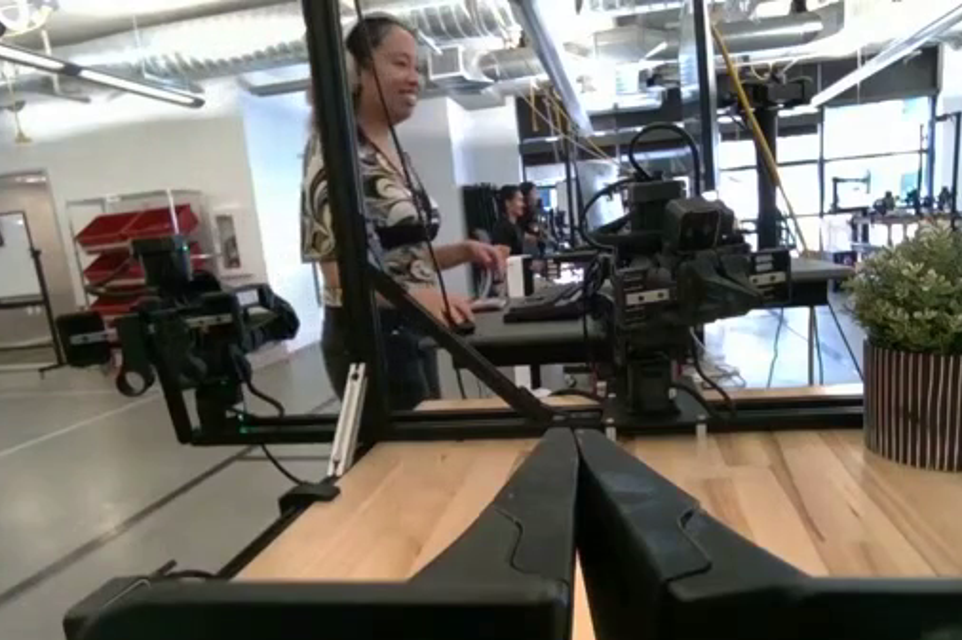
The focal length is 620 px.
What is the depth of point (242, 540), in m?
0.665
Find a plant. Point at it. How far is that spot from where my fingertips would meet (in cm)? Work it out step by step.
Where the fingertips would meet: at (580, 452), depth: about 10.9 cm
Plant: at (945, 297), depth: about 55.2 cm
Ahead = object depth - fingertip depth = 55.2 - 10.9 = 44.3 cm
Right of the fingertips: about 37.3 cm
Down from the fingertips: about -6.3 cm
Straight-line distance = sqrt(ahead^2 + right^2 + down^2) = sqrt(44.3^2 + 37.3^2 + (-6.3)^2) = 58.3 cm
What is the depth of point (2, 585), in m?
2.120
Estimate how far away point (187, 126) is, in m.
4.870
